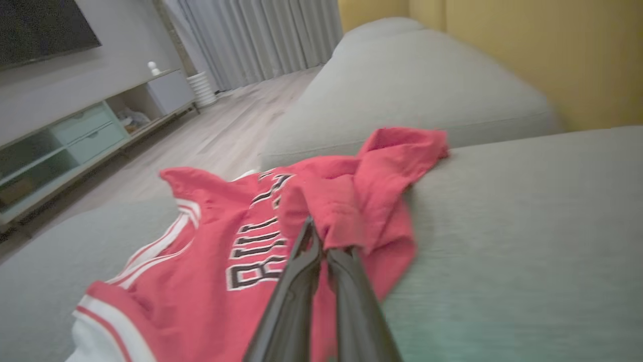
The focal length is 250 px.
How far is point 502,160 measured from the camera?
0.233m

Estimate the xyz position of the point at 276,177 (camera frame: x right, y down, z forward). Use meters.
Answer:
(-0.046, -0.025, 0.254)

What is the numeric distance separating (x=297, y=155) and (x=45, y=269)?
39.6 cm

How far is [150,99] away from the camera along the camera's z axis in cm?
221.1

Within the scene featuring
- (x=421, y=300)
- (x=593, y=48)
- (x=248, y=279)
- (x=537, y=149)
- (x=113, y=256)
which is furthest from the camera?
(x=593, y=48)

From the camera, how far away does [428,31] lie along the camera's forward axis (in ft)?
3.468

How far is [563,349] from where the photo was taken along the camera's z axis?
10.7cm

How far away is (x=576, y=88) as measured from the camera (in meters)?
0.391

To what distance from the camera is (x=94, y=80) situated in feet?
6.609

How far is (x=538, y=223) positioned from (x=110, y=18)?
335.8 cm

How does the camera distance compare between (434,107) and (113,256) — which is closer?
(113,256)

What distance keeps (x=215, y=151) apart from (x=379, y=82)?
4.437ft

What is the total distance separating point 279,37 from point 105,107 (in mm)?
2144

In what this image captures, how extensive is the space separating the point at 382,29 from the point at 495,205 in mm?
1695

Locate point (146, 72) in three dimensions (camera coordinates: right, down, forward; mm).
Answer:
(-1806, -1335, 2500)

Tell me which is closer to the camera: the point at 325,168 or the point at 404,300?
the point at 404,300

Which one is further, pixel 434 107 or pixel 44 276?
pixel 434 107

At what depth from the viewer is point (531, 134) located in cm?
37.8

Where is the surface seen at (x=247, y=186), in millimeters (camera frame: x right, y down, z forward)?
(-84, -17, 281)

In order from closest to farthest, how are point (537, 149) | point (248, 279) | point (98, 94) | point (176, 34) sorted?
point (248, 279)
point (537, 149)
point (98, 94)
point (176, 34)

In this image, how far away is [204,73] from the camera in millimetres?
2825

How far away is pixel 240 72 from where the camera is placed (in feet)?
11.137

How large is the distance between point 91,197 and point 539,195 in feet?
7.216
